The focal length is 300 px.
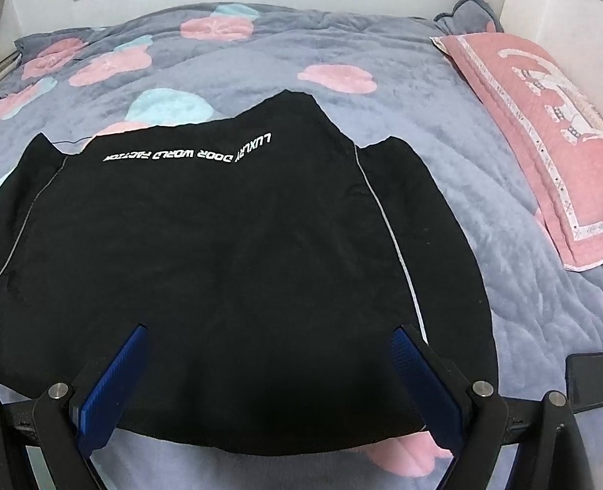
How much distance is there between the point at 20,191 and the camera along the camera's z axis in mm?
209

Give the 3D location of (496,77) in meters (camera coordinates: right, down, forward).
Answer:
(0.453, -0.372, 0.499)

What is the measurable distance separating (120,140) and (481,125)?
0.58 meters

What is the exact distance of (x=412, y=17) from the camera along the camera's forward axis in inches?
29.04

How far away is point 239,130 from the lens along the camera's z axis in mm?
204

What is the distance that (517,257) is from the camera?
297mm

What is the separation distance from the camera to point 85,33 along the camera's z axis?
2.061ft

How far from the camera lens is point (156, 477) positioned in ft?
0.48

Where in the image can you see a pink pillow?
[553,146]

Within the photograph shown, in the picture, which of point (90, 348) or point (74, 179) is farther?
point (74, 179)

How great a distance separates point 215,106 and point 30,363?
41.3 cm

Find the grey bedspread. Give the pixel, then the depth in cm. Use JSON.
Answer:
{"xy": [372, 37], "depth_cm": 64.9}

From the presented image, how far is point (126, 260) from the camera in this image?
17.0cm

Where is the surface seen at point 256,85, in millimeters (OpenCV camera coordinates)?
(-71, -273, 460)

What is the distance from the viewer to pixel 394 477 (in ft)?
0.53

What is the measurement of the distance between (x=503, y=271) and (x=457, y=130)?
282 millimetres

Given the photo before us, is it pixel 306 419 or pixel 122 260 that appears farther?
pixel 122 260

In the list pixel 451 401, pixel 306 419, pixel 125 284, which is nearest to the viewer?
pixel 451 401

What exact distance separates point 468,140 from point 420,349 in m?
0.47
